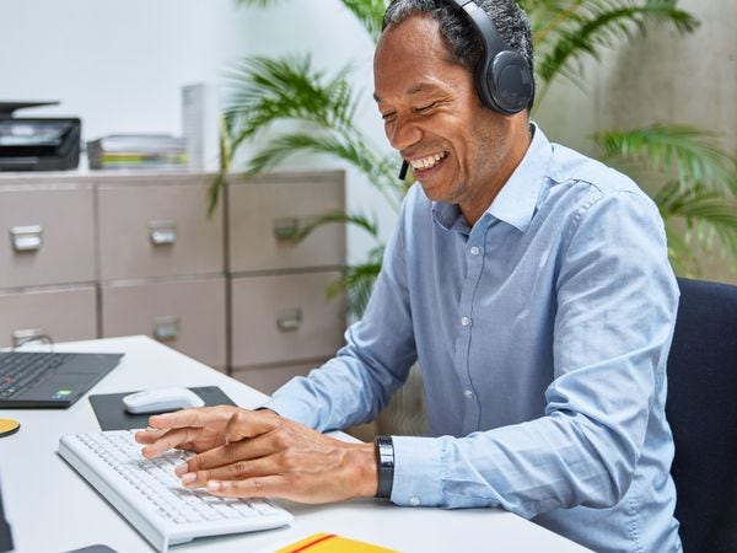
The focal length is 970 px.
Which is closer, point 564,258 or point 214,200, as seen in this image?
point 564,258

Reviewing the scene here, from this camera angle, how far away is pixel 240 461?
3.49 feet

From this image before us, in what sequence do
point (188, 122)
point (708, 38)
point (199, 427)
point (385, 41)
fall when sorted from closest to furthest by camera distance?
point (199, 427), point (385, 41), point (708, 38), point (188, 122)

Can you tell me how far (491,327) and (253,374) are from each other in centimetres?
205

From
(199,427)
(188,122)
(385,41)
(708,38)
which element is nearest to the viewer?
(199,427)

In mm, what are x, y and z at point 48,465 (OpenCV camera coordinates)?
(-398, 234, 1195)

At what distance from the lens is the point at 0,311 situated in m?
2.79

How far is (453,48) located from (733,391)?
22.5 inches

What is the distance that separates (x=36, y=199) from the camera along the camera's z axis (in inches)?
111

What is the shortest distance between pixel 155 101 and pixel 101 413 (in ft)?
7.33

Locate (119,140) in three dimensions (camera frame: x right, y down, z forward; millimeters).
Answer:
(-792, -432, 3068)

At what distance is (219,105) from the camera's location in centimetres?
336

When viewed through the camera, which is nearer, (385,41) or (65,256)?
(385,41)

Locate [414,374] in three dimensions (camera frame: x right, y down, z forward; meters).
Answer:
(0.15, 0.32, 3.21)

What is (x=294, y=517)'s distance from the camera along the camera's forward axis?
3.32 feet

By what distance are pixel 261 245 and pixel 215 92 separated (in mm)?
537

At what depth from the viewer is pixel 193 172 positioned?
3.11m

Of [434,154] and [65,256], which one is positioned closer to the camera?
[434,154]

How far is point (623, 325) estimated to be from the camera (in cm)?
115

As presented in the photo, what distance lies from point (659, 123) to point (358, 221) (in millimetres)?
992

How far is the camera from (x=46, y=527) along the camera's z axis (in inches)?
39.0

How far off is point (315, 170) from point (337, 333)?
1.91ft

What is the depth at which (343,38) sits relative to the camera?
12.6 ft
